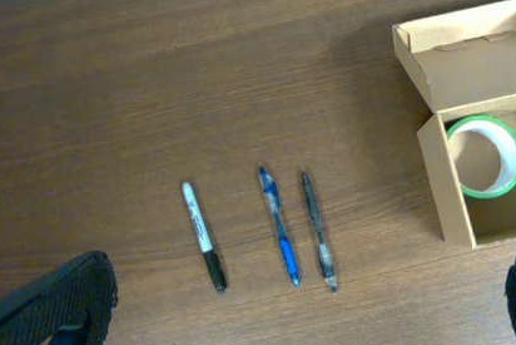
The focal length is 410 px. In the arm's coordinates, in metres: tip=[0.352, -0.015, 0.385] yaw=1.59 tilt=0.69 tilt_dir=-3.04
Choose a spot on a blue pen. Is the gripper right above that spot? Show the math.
Blue pen: pixel (268, 182)
Where the gripper would land: (341, 234)
Offset right in the picture ≈ -0.087 m
Offset up in the picture ≈ 0.061 m
Picture right, in the arm's axes = (cos(yaw), sin(yaw)) = (cos(1.59), sin(1.59)) = (-0.019, 1.000)
Picture up, in the arm's axes = (-sin(yaw), cos(yaw)) = (-1.000, -0.019)
Move = offset right × picture right + offset up × picture up = -0.087 × (-0.019, 1.000) + 0.061 × (-1.000, -0.019) = (-0.059, -0.088) m
Target = tip + move = (0.352, -0.015) + (-0.059, -0.088) = (0.293, -0.103) m
Length of the move = √((-0.059)² + (-0.088)²) = 0.106 m
Lined up (within 0.02 m)? 0.106 ≥ 0.02, so no
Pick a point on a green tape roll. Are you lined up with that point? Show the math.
Green tape roll: pixel (485, 126)
Where the gripper would land: (341, 234)
Offset right in the picture ≈ 0.162 m
Offset up in the picture ≈ 0.119 m
Picture right, in the arm's axes = (cos(yaw), sin(yaw)) = (cos(1.59), sin(1.59)) = (-0.019, 1.000)
Picture up, in the arm's axes = (-sin(yaw), cos(yaw)) = (-1.000, -0.019)
Move = offset right × picture right + offset up × picture up = 0.162 × (-0.019, 1.000) + 0.119 × (-1.000, -0.019) = (-0.122, 0.160) m
Target = tip + move = (0.352, -0.015) + (-0.122, 0.160) = (0.230, 0.145) m
Length of the move = √((-0.122)² + 0.160²) = 0.201 m
Lined up (within 0.02 m)? 0.201 ≥ 0.02, so no
